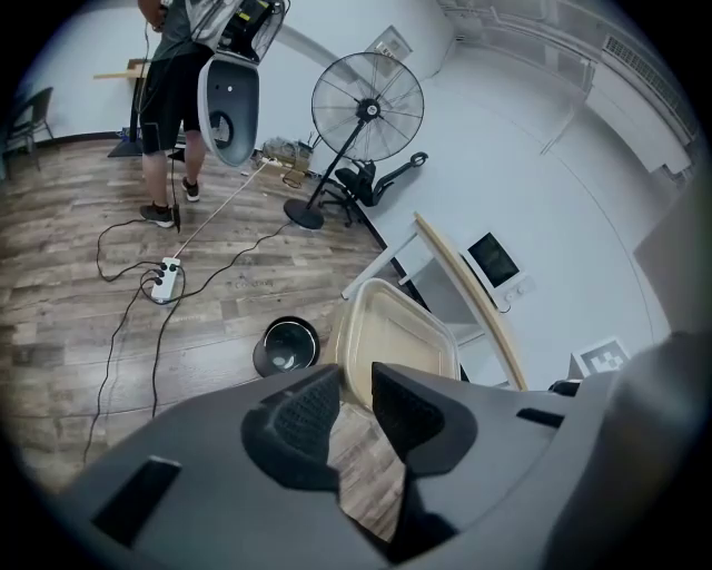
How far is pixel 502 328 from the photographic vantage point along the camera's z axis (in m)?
0.623

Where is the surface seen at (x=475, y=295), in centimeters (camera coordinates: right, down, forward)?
(52.5, 5.8, 64.8)

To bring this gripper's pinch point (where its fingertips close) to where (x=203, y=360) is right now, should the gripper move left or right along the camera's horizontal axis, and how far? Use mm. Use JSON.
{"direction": "left", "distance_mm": 657}

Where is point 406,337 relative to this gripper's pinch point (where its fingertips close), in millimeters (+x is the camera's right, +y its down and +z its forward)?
(41, -1, 43)

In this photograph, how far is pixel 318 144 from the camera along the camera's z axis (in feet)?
6.270

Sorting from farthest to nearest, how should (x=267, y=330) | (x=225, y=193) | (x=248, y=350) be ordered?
(x=225, y=193)
(x=248, y=350)
(x=267, y=330)

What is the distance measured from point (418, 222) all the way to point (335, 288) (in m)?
0.760

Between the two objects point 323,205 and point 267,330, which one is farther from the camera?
point 323,205

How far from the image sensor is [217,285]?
75.8 cm

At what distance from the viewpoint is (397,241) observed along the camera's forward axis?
91.8 centimetres

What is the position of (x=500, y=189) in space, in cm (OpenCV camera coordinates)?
(144.8, -92.3, 126.1)

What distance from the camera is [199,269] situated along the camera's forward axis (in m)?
0.730

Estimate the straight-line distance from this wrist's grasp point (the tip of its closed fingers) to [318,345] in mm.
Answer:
614

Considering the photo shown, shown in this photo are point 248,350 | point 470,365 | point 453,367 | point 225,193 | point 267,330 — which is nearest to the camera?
point 453,367

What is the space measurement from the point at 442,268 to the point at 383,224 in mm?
984

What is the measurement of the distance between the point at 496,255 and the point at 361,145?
124.8 centimetres

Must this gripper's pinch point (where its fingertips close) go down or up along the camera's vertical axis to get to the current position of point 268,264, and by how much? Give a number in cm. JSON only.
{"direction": "up", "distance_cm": 17.0}

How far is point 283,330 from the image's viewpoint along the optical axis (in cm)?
69.1

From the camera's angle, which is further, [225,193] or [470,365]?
[470,365]

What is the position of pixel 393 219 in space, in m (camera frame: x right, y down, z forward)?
(0.508, -0.823, 2.134)

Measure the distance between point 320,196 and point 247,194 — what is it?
1.019 metres

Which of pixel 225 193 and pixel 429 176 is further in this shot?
pixel 429 176

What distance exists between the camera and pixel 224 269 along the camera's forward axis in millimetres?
822

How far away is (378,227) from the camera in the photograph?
2.287 metres

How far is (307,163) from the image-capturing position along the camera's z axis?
1925mm

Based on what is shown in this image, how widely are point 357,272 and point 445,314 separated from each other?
112.1cm

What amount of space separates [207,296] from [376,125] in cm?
157.9
